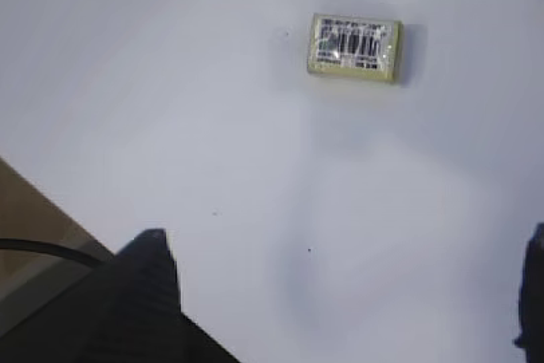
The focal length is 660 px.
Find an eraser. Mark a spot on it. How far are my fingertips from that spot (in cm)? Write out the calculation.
Where the fingertips would meet: at (344, 244), depth ≈ 12.1 cm
Eraser: at (355, 48), depth ≈ 23.0 cm
Ahead = object depth - fingertip depth = 23.0 - 12.1 = 10.9 cm
Right of the fingertips ≈ 0.3 cm
Down from the fingertips ≈ -4.6 cm
Straight-line distance = sqrt(ahead^2 + right^2 + down^2) = sqrt(10.9^2 + 0.3^2 + (-4.6)^2) = 11.8 cm
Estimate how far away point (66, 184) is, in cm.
27.0
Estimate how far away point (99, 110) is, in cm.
26.8
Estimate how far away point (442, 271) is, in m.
0.230
